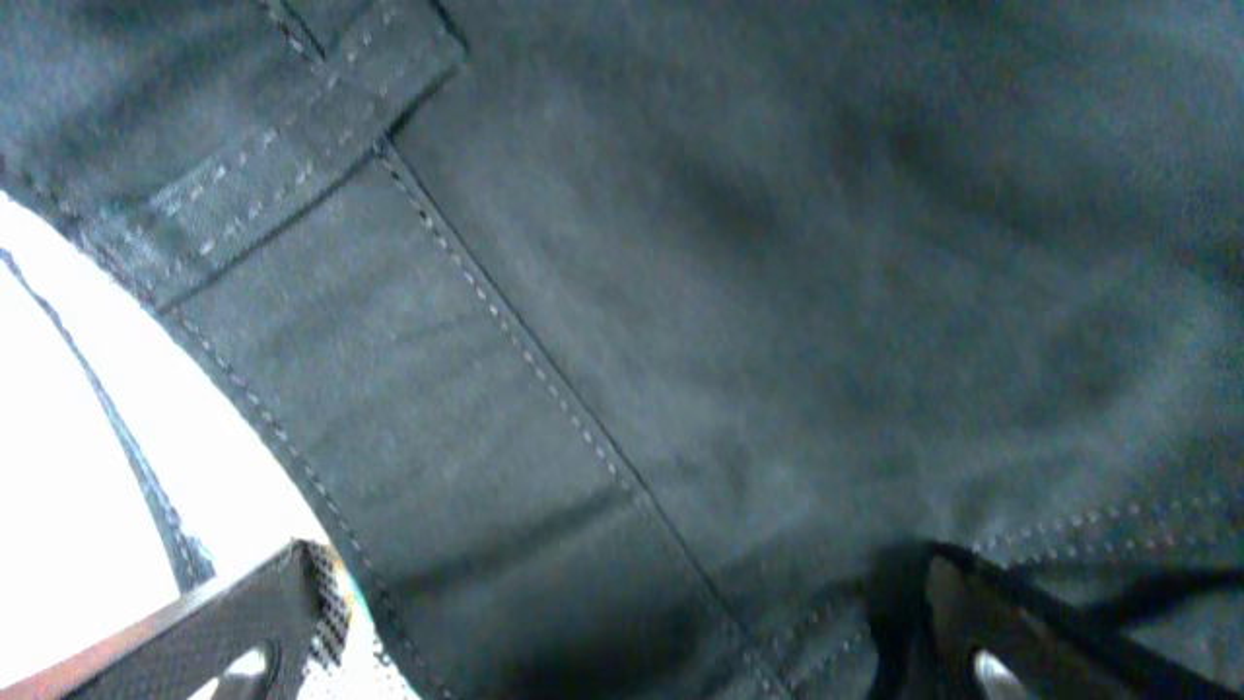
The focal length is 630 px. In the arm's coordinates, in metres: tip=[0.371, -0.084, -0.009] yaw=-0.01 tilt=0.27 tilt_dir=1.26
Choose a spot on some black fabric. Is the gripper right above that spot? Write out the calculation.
Black fabric: at (749, 300)
Spot straight below the gripper: (614, 554)
Error right in the picture ~ 0.022 m
Error up in the picture ~ 0.040 m
Picture right, in the arm's axes = (cos(yaw), sin(yaw)) = (cos(-0.01), sin(-0.01)) = (1.000, -0.010)
Picture up, in the arm's axes = (-sin(yaw), cos(yaw)) = (0.010, 1.000)
Move = error right * picture right + error up * picture up = 0.022 * (1.000, -0.010) + 0.040 * (0.010, 1.000) = (0.022, 0.040) m
New position = tip + move = (0.371, -0.084) + (0.022, 0.040) = (0.393, -0.044) m
Distance to move = sqrt(0.022**2 + 0.040**2) = 0.046 m
Lined up (within 0.02 m)? 0.046 >= 0.02, so no
